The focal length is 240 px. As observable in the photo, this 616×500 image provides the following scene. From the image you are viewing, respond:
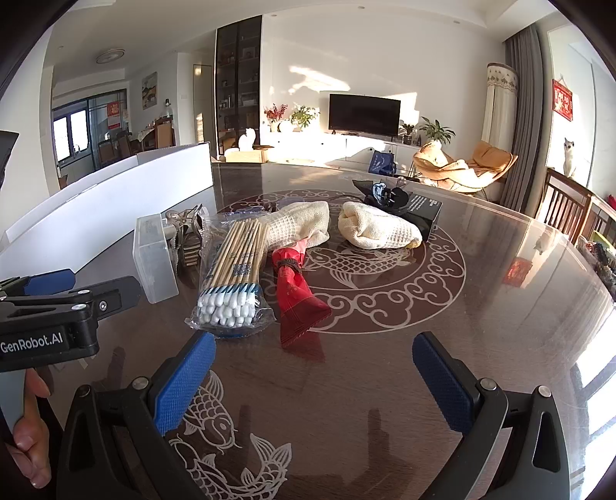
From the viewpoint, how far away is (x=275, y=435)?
110mm

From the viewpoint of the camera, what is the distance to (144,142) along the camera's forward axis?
3.08 m

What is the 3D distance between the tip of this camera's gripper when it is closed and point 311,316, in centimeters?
2.8

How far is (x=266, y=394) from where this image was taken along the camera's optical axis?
13.2 cm

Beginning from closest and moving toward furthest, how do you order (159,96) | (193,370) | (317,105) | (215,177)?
(193,370) < (215,177) < (317,105) < (159,96)

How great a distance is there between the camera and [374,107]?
7.858 ft

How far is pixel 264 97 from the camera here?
265.7 cm

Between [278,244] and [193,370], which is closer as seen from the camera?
[193,370]

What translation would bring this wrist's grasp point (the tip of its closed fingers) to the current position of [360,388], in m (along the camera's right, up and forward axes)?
(0.031, -0.044, 0.008)

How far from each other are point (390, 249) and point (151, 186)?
39.1cm

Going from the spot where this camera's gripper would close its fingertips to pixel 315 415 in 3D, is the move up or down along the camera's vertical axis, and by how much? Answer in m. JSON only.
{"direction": "down", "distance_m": 0.054}

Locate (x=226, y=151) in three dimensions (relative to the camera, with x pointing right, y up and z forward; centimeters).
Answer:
(-118.0, 156.4, 287.9)

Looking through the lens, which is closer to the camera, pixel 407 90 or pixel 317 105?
pixel 407 90

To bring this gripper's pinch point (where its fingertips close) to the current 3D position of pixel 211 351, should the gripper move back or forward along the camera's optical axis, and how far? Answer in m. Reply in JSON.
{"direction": "back", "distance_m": 0.026}

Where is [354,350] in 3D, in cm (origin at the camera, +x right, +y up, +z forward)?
(3.0, -6.3, 16.2)

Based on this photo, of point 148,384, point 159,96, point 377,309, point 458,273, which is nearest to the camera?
point 148,384

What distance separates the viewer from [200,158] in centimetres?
40.9

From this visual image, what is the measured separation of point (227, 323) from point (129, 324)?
10.8 centimetres

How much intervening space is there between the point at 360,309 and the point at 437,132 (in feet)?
9.77

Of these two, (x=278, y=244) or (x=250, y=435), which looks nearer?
(x=250, y=435)

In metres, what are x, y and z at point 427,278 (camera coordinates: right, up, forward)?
(0.123, -0.015, 0.231)

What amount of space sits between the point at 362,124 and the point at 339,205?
280.6 centimetres

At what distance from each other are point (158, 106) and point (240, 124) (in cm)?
235.2

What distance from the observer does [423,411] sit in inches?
4.68

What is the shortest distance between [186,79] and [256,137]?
7.813ft

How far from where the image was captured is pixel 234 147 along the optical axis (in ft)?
10.06

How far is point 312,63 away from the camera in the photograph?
2.30m
